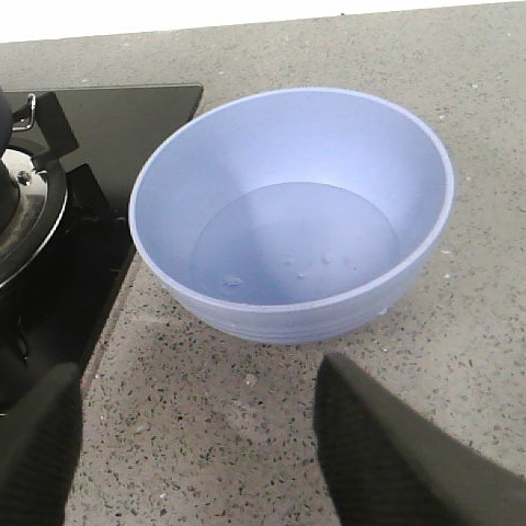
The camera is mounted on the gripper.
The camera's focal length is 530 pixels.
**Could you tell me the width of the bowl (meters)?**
0.139

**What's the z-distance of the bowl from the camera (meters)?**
0.319

